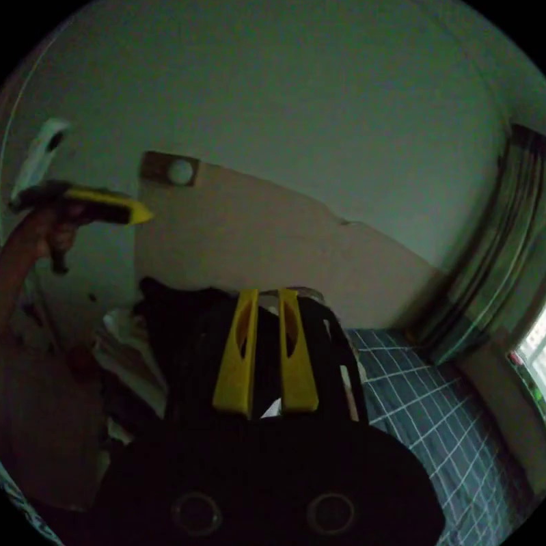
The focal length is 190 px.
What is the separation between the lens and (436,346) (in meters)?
1.255

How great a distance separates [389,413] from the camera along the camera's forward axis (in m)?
0.613

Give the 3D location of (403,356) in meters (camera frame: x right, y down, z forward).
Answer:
(0.905, 0.554, 1.058)

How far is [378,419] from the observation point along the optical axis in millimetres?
572

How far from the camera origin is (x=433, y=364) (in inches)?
42.98

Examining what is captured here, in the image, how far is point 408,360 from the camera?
3.379 ft

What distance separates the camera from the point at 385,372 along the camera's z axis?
33.72 inches

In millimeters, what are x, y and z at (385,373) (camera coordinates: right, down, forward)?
(624, 540, 853)

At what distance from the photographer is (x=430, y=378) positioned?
92.0 cm

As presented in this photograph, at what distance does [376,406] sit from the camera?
63.8cm

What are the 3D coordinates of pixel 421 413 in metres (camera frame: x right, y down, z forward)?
(0.772, 0.704, 0.633)

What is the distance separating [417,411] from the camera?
0.647 meters
